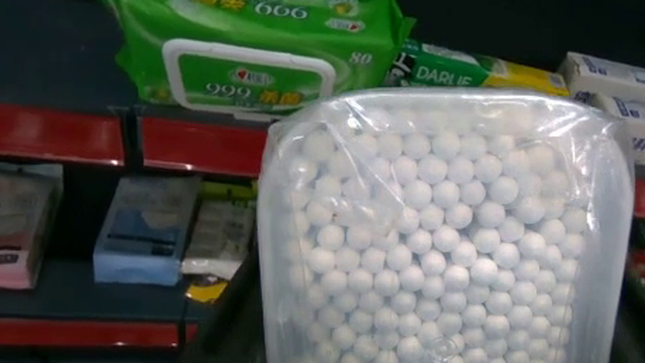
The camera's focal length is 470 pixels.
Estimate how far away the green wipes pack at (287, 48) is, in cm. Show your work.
Real size ≈ 18.5 cm
Edges: (124, 48), (399, 48)
Apparent size = 399 - 124 = 275 px
Depth = focal length · real size / apparent size = 470 · 18.5 / 275 = 31.6 cm
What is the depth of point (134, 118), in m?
0.369
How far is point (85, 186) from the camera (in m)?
0.754
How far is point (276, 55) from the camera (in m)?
0.314
